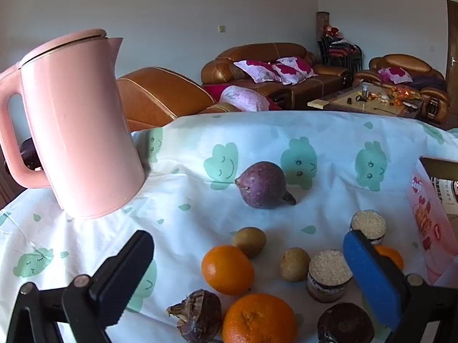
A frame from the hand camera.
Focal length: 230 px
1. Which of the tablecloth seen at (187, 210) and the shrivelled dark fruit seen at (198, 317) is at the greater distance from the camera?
tablecloth
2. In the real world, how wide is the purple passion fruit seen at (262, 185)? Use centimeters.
4.6
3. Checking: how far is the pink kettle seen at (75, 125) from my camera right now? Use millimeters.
188
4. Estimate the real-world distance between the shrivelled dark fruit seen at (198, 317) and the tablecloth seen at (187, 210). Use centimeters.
13.3
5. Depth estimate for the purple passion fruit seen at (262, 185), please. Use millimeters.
212
